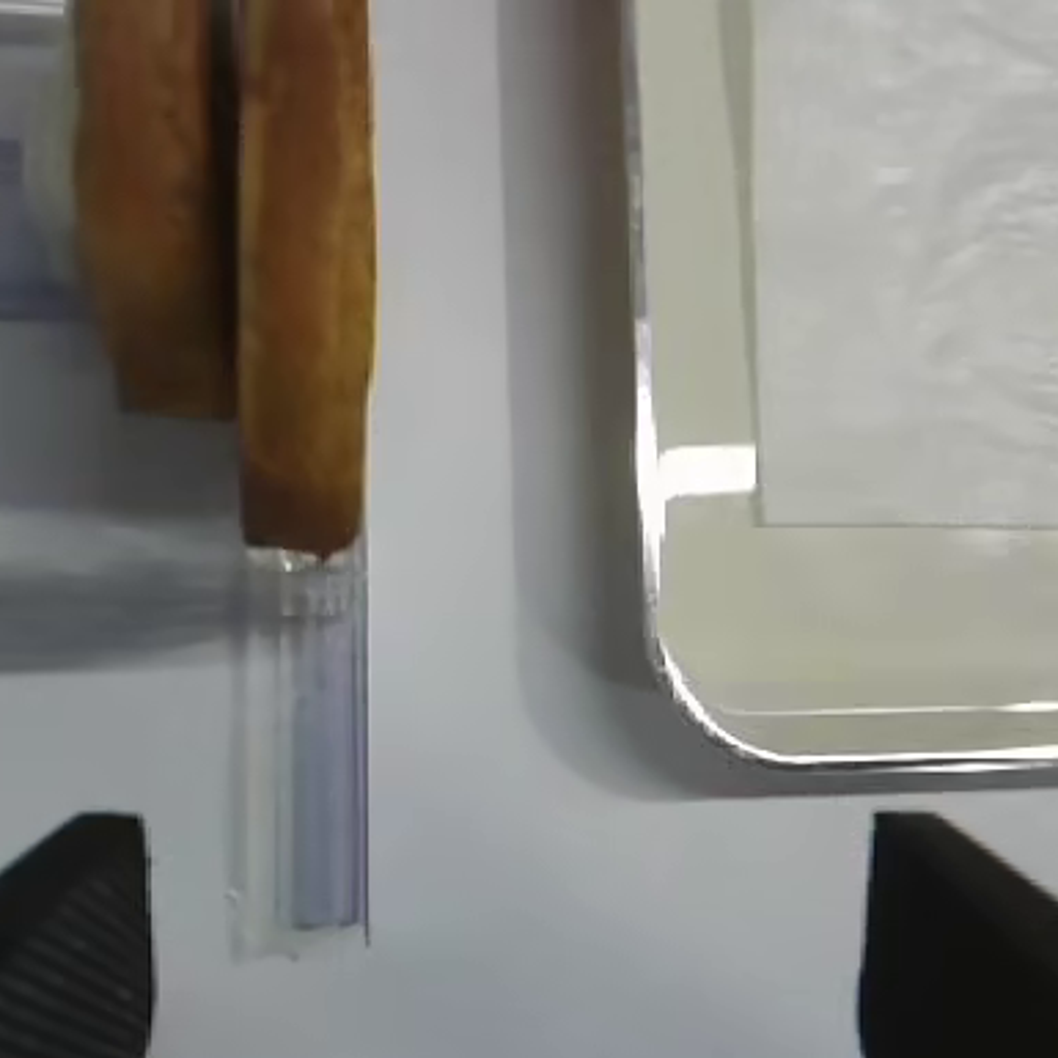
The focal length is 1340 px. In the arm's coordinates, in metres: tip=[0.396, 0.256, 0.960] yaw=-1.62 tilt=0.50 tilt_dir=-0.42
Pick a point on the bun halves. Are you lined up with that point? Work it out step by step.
Bun halves: at (298, 248)
Spot straight below the gripper: (356, 804)
Offset right in the image ≈ -0.017 m
Offset up in the image ≈ 0.079 m
Image right, in the arm's axes = (cos(yaw), sin(yaw)) = (cos(-1.62), sin(-1.62)) = (-0.049, -0.999)
Image up, in the arm's axes = (-sin(yaw), cos(yaw)) = (0.999, -0.049)
Move = offset right × image right + offset up × image up = -0.017 × (-0.049, -0.999) + 0.079 × (0.999, -0.049) = (0.080, 0.013) m
New position = tip + move = (0.396, 0.256) + (0.080, 0.013) = (0.476, 0.269) m
Distance to move = √(0.080² + 0.013²) = 0.081 m
Lined up (within 0.02 m)? 0.081 ≥ 0.02, so no
